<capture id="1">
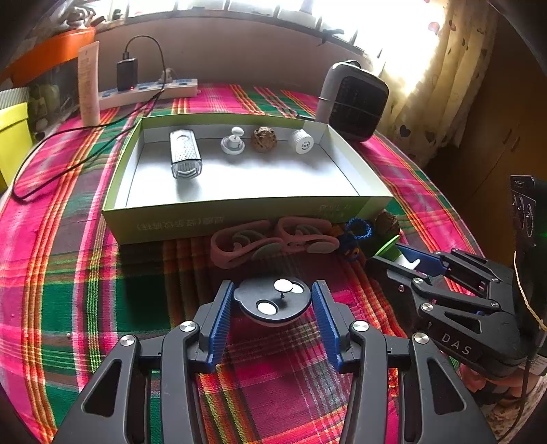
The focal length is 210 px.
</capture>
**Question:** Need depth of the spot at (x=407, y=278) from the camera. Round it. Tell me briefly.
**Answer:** Estimated at 12cm.

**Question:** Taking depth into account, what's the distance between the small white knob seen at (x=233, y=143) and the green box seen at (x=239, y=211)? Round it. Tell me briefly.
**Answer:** 10cm

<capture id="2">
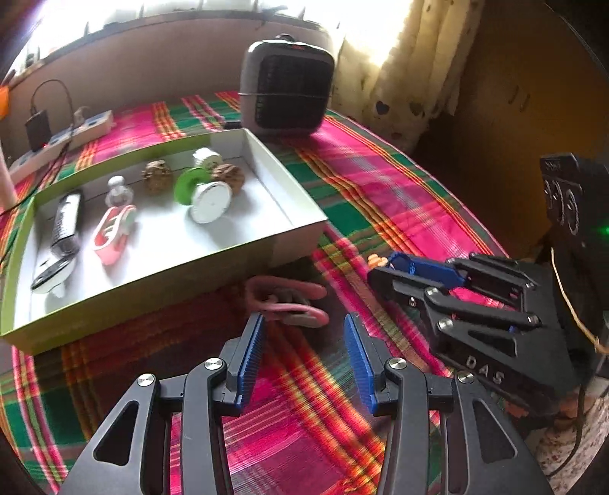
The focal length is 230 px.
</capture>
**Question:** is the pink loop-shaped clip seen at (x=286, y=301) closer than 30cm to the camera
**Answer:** Yes

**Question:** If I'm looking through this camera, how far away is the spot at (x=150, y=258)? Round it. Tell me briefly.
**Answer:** Close to 14cm.

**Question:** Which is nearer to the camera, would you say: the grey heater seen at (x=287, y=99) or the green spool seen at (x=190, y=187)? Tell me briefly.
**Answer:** Looks like the green spool.

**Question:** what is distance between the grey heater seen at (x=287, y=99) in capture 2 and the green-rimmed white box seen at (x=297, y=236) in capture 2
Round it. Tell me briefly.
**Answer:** Roughly 20cm.

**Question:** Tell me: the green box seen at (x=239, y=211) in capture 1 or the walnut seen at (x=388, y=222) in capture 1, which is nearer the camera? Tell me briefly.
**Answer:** the green box

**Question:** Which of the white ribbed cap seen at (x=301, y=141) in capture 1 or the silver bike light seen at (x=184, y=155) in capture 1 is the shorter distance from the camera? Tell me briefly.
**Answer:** The silver bike light is nearer.

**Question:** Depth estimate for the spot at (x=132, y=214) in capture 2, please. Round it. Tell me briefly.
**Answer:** It's about 14cm away.

